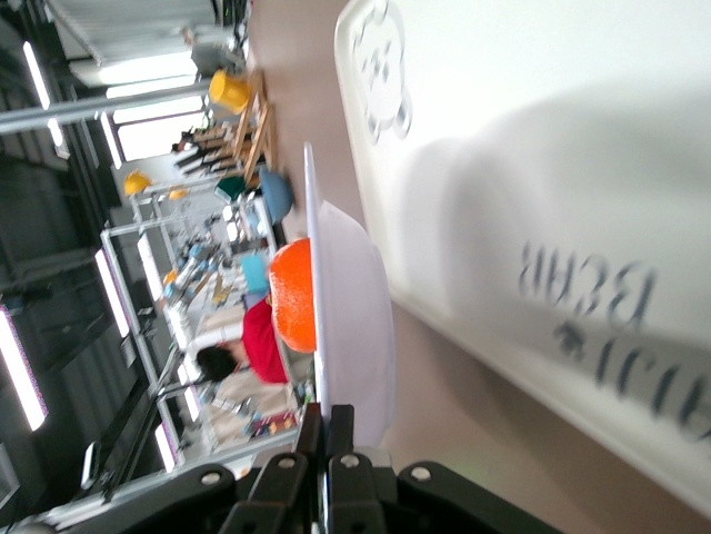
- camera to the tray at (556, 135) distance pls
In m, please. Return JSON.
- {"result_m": 0.192}
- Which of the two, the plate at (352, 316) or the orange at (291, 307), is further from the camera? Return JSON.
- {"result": "orange"}
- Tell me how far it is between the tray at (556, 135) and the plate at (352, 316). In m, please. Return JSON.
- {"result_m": 0.122}
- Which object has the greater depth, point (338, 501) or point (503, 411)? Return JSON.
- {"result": "point (503, 411)"}
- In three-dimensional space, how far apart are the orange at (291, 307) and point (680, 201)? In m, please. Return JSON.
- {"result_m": 0.163}
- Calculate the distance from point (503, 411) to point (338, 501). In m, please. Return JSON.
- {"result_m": 0.247}
